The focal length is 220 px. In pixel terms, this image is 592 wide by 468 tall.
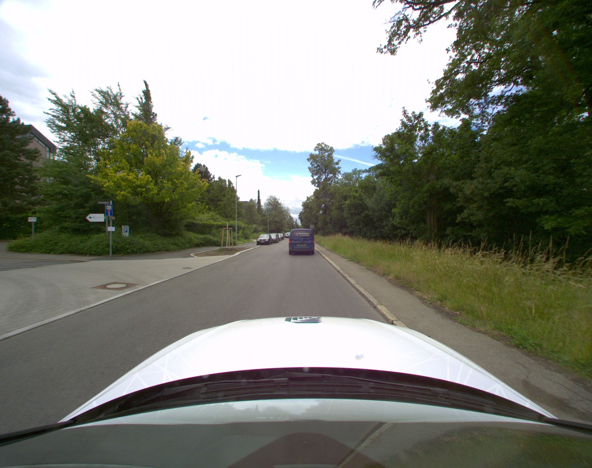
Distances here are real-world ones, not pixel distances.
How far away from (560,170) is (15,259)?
24.5 metres

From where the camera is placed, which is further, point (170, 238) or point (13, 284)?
point (170, 238)

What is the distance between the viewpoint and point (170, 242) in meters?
17.2

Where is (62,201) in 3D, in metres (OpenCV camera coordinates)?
(-14.91, -1.95, 13.88)

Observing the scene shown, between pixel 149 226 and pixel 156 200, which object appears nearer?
pixel 156 200

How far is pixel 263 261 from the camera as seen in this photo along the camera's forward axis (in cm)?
1212

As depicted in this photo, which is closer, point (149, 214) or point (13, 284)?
point (13, 284)

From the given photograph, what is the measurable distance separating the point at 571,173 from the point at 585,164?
40.5 inches

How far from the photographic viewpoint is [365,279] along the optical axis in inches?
269

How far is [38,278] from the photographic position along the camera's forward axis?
6.56 metres

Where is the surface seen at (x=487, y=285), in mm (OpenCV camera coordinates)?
(3338, 923, 3947)

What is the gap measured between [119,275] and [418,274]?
948 centimetres

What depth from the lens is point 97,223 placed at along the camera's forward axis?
554 inches

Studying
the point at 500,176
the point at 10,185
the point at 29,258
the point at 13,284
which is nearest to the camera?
the point at 13,284

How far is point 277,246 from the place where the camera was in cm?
2527

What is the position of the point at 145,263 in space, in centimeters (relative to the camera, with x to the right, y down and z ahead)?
(-722, 143, 1035)

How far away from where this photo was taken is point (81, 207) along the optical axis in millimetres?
14024

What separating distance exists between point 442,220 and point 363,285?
1437 centimetres

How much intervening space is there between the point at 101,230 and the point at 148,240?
8.26 feet

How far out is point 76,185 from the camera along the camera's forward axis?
45.7 feet

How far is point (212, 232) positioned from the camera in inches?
1009

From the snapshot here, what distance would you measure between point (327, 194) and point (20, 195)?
39.9 m

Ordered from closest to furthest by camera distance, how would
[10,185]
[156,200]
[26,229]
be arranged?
[156,200] < [26,229] < [10,185]
